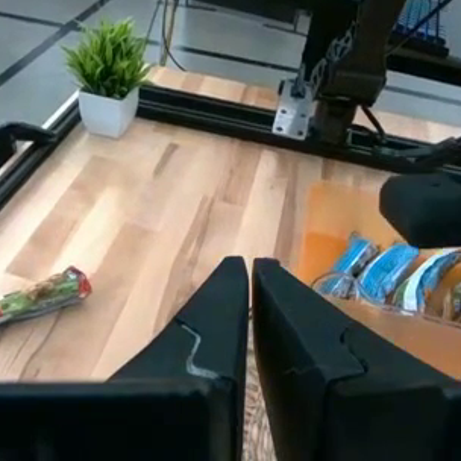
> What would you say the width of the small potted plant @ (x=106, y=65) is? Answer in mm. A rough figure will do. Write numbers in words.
ninety-three millimetres
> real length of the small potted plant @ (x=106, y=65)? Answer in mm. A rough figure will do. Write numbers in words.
one hundred fifty-two millimetres
